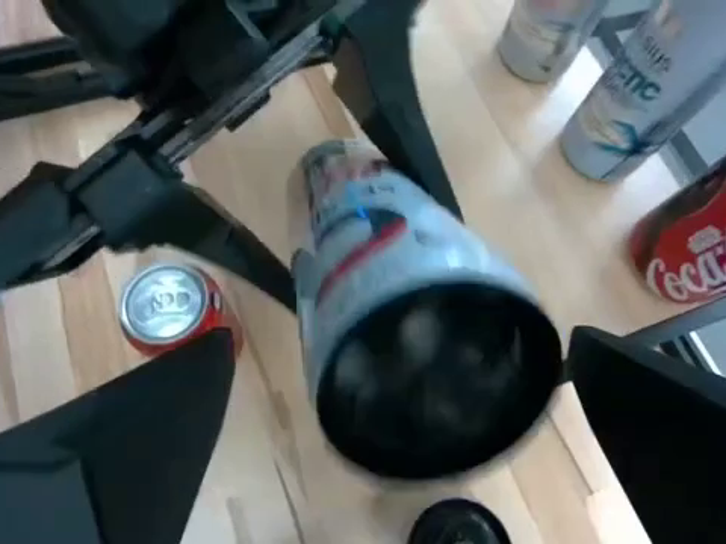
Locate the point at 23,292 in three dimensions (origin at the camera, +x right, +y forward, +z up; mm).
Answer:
(-292, 421, -18)

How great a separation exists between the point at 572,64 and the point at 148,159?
34.5cm

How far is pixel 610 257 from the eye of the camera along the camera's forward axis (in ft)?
1.035

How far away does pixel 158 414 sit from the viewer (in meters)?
0.075

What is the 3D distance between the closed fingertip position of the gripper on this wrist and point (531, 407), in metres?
0.034

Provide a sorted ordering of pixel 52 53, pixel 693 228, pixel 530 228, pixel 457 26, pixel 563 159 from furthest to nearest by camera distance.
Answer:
pixel 52 53 → pixel 457 26 → pixel 563 159 → pixel 530 228 → pixel 693 228

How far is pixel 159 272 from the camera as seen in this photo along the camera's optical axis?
1.013ft

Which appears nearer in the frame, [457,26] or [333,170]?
[333,170]

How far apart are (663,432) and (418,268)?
0.168 ft

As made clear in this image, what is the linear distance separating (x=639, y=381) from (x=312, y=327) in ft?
0.216

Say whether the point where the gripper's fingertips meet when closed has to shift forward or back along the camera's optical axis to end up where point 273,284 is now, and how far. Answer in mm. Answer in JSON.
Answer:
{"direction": "forward", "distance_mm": 55}

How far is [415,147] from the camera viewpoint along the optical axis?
163 mm

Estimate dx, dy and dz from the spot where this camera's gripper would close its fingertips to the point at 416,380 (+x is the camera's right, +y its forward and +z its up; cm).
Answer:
(0.2, 1.4, -1.0)

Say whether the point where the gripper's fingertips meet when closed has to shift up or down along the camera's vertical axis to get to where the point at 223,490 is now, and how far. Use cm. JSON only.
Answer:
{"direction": "down", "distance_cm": 15.1}

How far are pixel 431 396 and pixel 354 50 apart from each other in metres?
0.107

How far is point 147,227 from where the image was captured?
0.468 feet

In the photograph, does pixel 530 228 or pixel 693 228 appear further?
pixel 530 228

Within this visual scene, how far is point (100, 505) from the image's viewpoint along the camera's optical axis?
0.062 metres

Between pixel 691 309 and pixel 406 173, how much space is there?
22.1cm

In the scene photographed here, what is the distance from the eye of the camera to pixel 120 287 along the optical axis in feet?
1.412

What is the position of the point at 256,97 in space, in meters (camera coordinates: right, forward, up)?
(-0.036, 0.166, 0.059)

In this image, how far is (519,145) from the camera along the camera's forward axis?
0.343 metres

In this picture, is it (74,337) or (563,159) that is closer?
(563,159)

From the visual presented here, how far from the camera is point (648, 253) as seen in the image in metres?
0.294

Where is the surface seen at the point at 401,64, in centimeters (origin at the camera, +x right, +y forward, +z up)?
(1.2, 15.5, 6.6)

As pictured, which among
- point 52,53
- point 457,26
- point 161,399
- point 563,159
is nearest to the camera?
point 161,399

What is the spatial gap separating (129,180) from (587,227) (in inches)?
11.12
